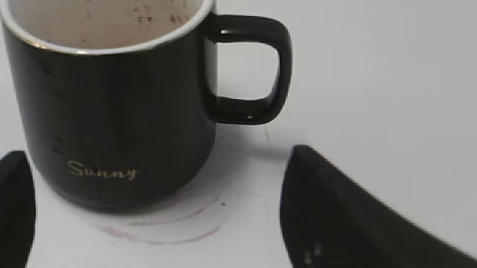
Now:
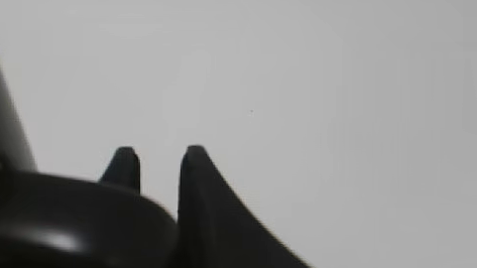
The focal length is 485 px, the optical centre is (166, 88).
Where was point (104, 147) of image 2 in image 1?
hidden
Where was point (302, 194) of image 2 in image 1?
[310, 55]
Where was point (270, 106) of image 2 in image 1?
[283, 13]
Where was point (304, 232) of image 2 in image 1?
[314, 72]
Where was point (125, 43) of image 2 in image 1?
out of view
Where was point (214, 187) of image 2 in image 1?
on the gripper
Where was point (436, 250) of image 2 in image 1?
[382, 73]
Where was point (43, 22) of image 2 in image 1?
out of view
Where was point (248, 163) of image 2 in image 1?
hidden
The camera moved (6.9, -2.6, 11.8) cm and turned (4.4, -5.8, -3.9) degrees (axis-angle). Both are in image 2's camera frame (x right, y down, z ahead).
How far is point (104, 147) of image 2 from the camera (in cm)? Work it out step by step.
In image 1: hidden, so can't triangulate
Depth by eye ≈ 17.8 cm
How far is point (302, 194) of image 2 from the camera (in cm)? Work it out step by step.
In image 1: (310, 55)
Lens distortion: small
With the camera's turn undone = (310, 55) rotated by (-4.4, 5.8, 3.9) degrees = (366, 104)
Parallax in y = 104 − 194 = -90 px
Pixels from centre = 104 − 88 = 16 px
Depth = (focal length × move down − pixels from centre × move ahead) ÷ parallax = (485 × (-2.6) − 16 × 11.8) ÷ (-90) = (-1261 − 188.8) ÷ (-90) = -1449.8 ÷ (-90) = 16.1 cm
